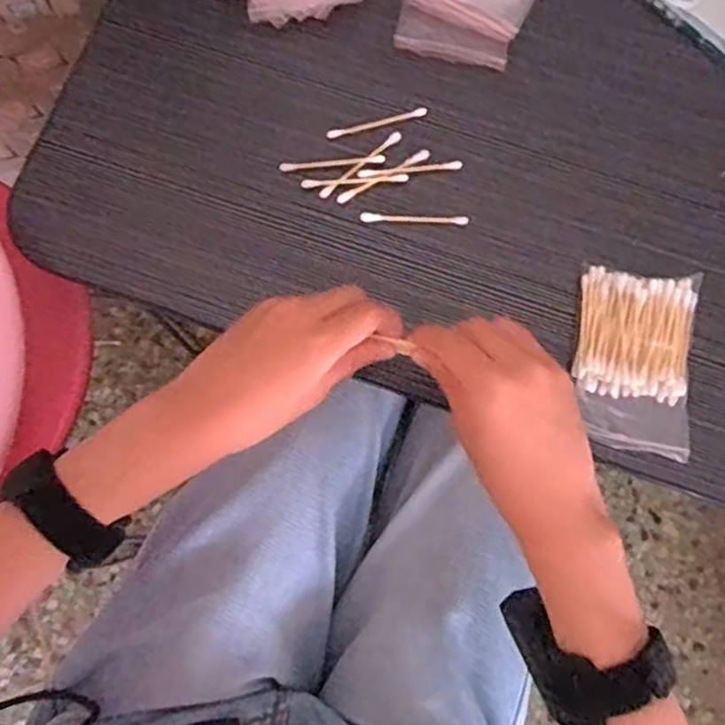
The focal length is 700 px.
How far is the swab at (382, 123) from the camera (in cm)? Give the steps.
Endpoints: (326, 136), (427, 110)
Physical size ≈ 7.1 cm
Apparent size = √((427 - 326)² + (136 - 110)²) = 104 px
Depth = focal length × physical size / apparent size = 700 × 7.1 / 104 = 47.8 cm
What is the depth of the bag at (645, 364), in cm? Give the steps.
Endpoints: (640, 277), (628, 450)
Physical size ≈ 10.9 cm
Apparent size = √((640 - 628)² + (450 - 277)²) = 173 px
Depth = focal length × physical size / apparent size = 700 × 10.9 / 173 = 44.1 cm
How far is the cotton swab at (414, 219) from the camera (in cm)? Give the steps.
Endpoints: (359, 217), (469, 220)
Physical size ≈ 7.3 cm
Apparent size = √((469 - 359)² + (220 - 217)²) = 110 px
Depth = focal length × physical size / apparent size = 700 × 7.3 / 110 = 46.5 cm
